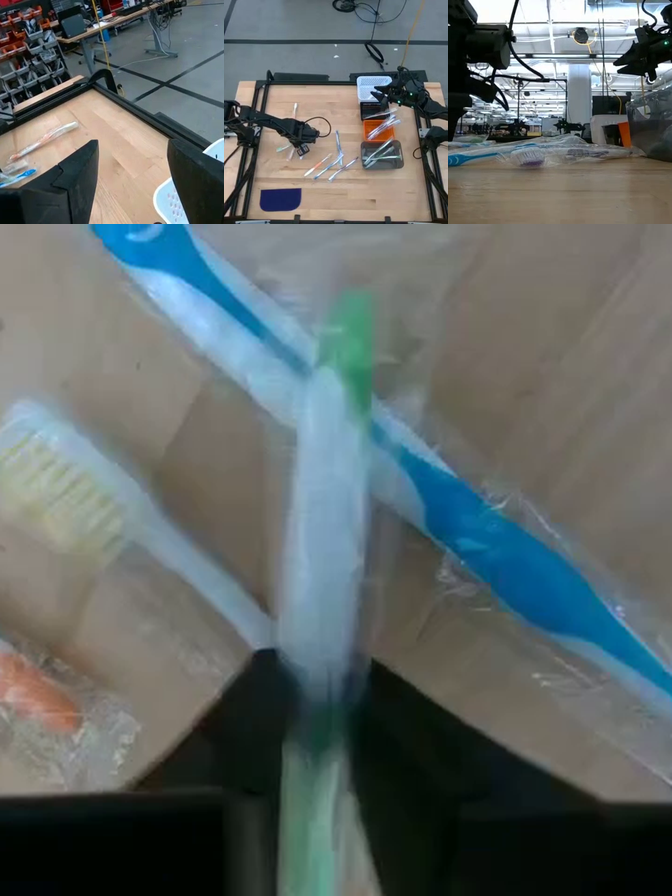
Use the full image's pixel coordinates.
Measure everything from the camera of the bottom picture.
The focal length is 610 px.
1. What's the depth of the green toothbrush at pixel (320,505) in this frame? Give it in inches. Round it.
approximately 4 in
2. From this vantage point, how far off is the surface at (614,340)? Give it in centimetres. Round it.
approximately 10 cm
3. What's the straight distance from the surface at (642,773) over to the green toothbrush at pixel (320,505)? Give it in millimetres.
approximately 82 mm
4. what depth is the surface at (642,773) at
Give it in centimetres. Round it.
approximately 12 cm
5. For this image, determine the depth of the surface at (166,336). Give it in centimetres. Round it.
approximately 9 cm
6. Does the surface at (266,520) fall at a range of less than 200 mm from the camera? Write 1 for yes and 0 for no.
1
